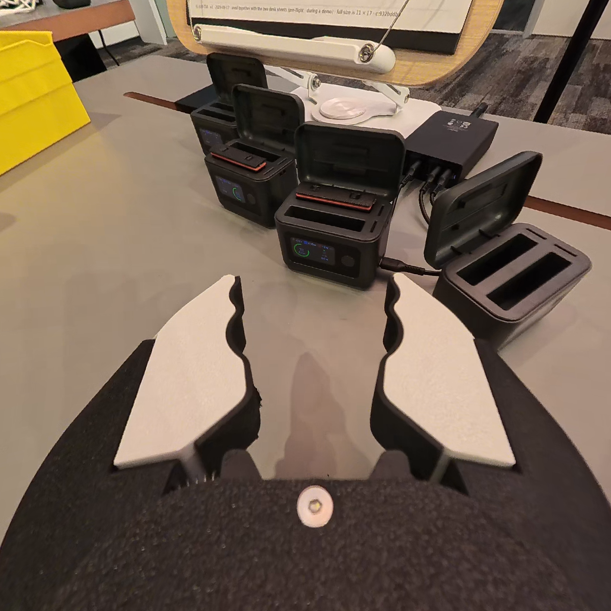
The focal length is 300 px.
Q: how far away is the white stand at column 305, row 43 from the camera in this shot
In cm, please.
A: Approx. 24.0 cm.
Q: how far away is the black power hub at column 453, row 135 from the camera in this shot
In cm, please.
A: Approx. 29.4 cm.
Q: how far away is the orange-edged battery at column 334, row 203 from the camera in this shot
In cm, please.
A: Approx. 20.5 cm.
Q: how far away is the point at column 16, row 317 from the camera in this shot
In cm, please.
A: Approx. 24.0 cm.
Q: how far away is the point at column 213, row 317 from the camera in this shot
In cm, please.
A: Approx. 10.0 cm.
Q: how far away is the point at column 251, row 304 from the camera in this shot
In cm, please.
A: Approx. 22.6 cm.
